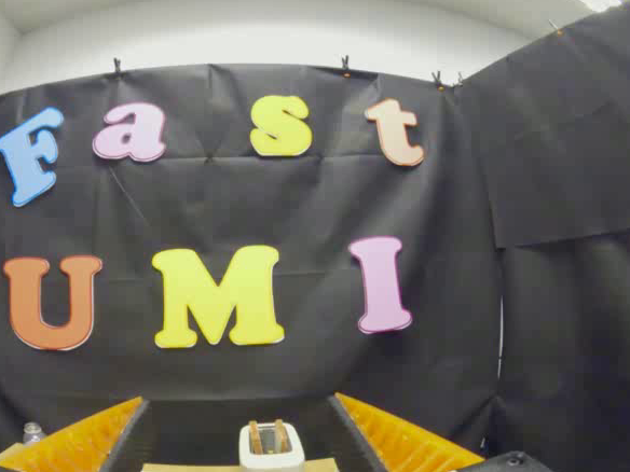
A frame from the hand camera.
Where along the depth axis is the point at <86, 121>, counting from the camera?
36.1 inches.

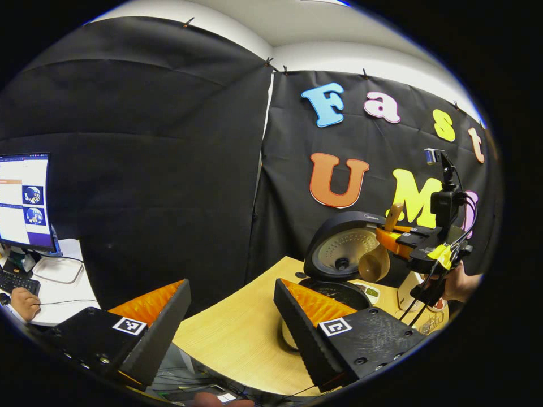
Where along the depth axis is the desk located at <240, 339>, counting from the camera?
13.3 inches.

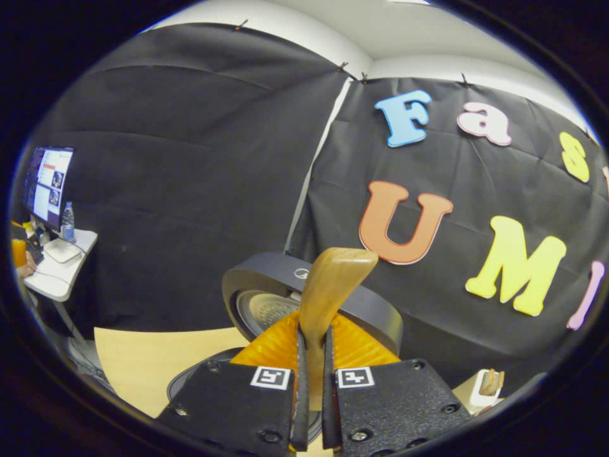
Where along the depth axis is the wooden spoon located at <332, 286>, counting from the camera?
3.9 inches.

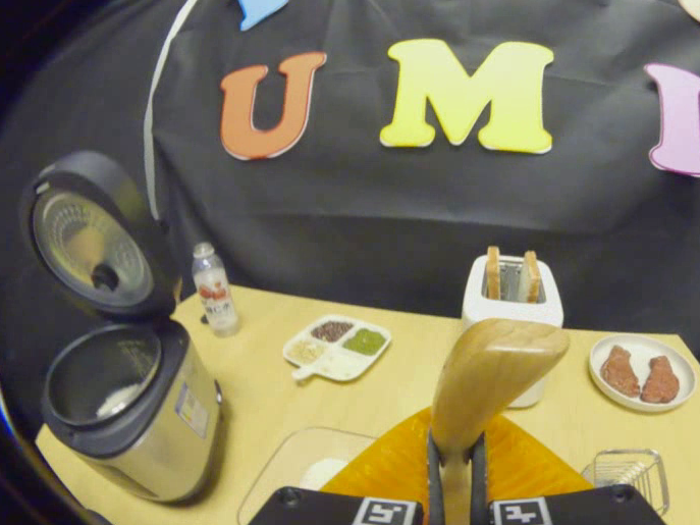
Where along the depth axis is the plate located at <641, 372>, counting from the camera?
13.6 inches.

